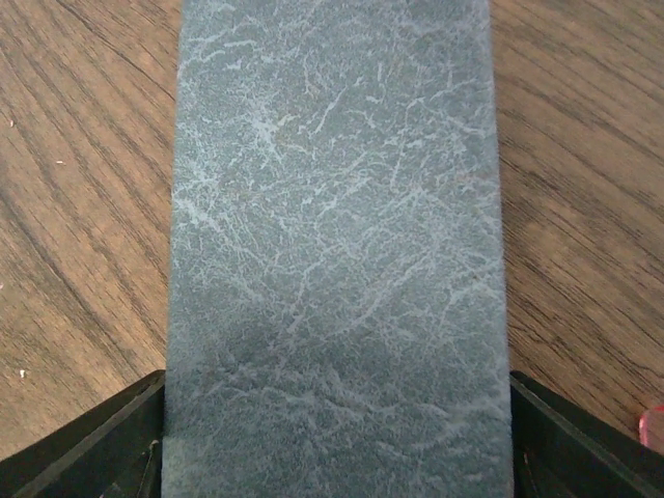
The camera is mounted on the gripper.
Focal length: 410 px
Find the distance between the surface at column 48, row 280 and the camera. (Unit: cm) Answer: 12.8 centimetres, roughly.
Does the surface at column 423, row 434 or the surface at column 603, row 52 sit farther from the camera? Answer: The surface at column 603, row 52, it's more distant.
What's the camera depth reading for the surface at column 269, row 209 in cm? Answer: Roughly 7.9 centimetres.
What's the depth of the surface at column 266, row 95 in this frame in cm? Answer: Around 8.2 centimetres.
The surface at column 537, row 178 and the surface at column 288, row 225: which of them is farther from the lens? Answer: It would be the surface at column 537, row 178.
